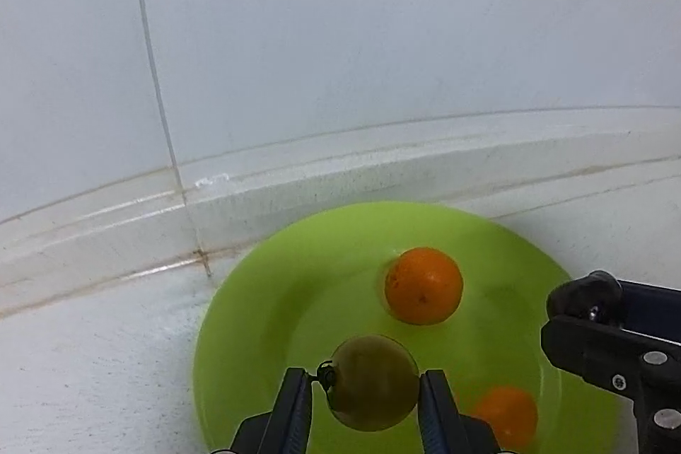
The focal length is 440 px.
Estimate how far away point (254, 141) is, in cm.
24.0
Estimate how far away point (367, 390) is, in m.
0.110
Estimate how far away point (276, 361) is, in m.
0.211
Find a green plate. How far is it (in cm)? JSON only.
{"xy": [307, 287], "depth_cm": 24.3}
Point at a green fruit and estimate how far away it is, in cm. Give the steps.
Position in the image: (370, 380)
Endpoints: (354, 338), (389, 426)
Apparent span = sqrt((389 - 354)**2 + (426 - 338)**2) = 95 px
True span ~ 2.6 cm
Distance from the camera = focal length * true span / apparent span = 440 * 2.6 / 95 = 12.0 cm
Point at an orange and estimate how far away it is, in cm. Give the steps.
Position in the image: (422, 281)
Endpoints: (384, 286), (462, 286)
Apparent span = 462 - 384 = 78 px
True span ~ 4.0 cm
Distance from the camera = focal length * true span / apparent span = 440 * 4.0 / 78 = 22.6 cm
